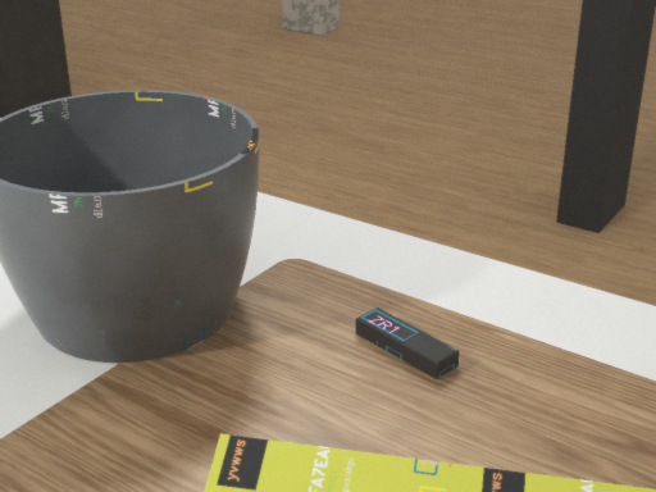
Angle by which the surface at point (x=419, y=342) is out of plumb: 89°
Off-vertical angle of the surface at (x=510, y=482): 68°
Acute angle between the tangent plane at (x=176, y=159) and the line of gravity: 7°
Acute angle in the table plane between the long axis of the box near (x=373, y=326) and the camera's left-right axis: 47°
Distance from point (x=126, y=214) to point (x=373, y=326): 15.4 cm
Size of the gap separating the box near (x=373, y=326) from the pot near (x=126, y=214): 6.9 cm
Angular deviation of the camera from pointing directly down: 62°
